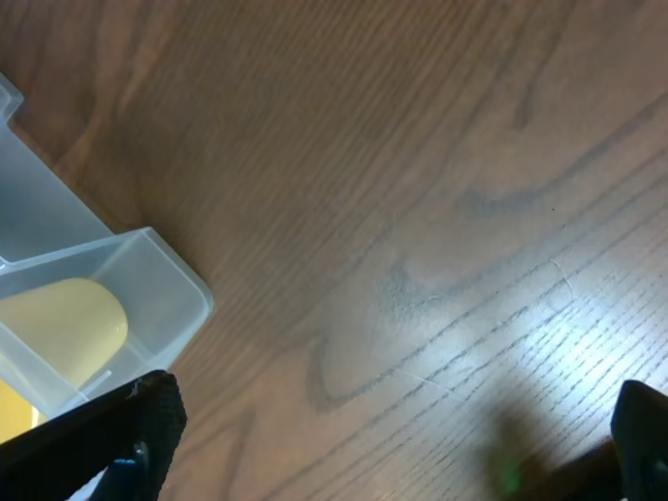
Looking at the image, how far left or right of the fingertips is the container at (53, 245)? Reply in plain English. Laterally, the container lies away from the gripper tips by 22.4 cm left.
Give the depth of the container relative to the camera. Reply in plain English. From where the picture was taken, the container is about 29.5 cm away.
